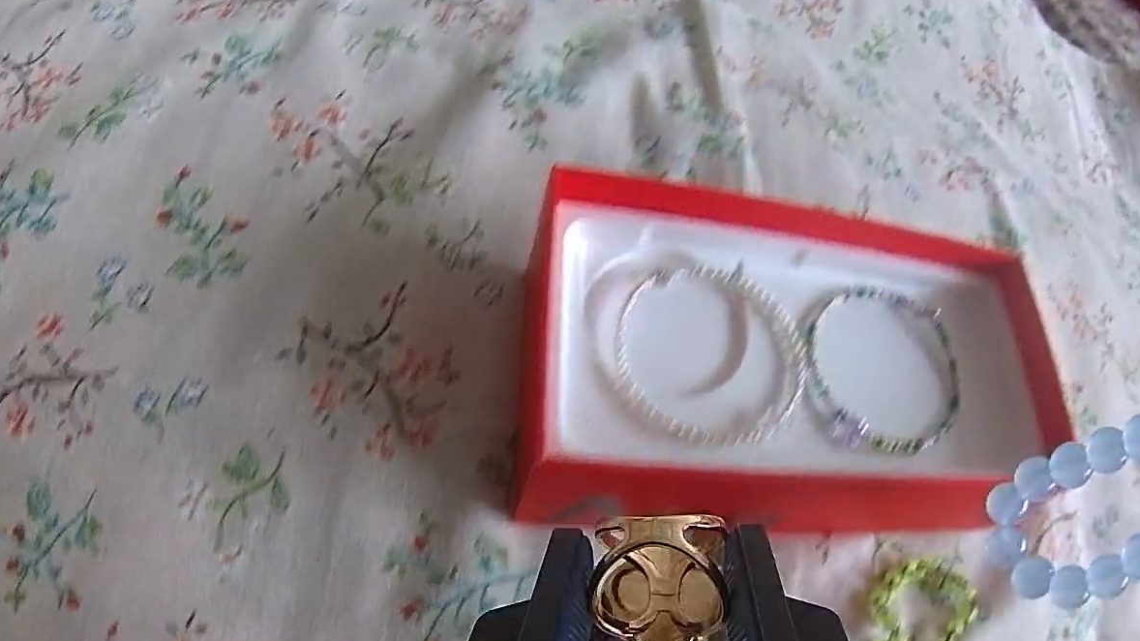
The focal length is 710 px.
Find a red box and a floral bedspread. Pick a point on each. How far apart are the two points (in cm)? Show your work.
Red box: pixel (558, 486), depth ≈ 17.8 cm
Floral bedspread: pixel (247, 66), depth ≈ 24.3 cm
Offset in the image plane ≈ 21.4 cm
Depth offset = 24.3 - 17.8 = 6.5 cm
Distance = √(offset in the image plane² + depth offset²) = √(21.4² + 6.5²) = 22.4 cm
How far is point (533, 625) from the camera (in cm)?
9.1
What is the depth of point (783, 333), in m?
0.23
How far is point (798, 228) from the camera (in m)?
0.23
